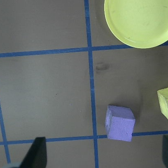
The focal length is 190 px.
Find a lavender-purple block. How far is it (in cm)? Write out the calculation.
Pixel: (120, 123)
Edges: (117, 140), (122, 106)
Size in pixels = √((122 - 117)² + (140 - 106)²) = 34 px
Real size ≈ 8.3 cm
Distance from the camera = focal length × real size / size in pixels = 190 × 8.3 / 34 = 46.4 cm
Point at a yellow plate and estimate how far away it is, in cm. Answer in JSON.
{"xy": [145, 8], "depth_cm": 43.3}
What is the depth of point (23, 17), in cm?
43.8
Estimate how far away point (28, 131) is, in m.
0.503
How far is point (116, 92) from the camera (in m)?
0.482
